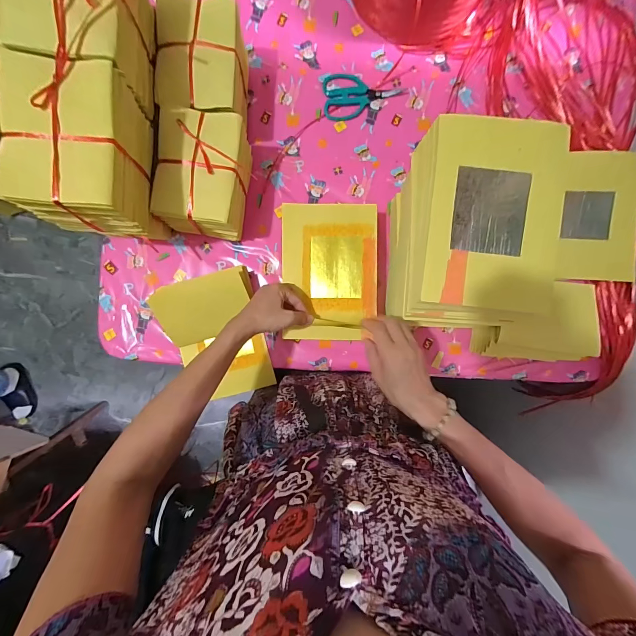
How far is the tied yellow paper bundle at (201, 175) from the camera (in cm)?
54.7
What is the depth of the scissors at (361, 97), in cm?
60.5
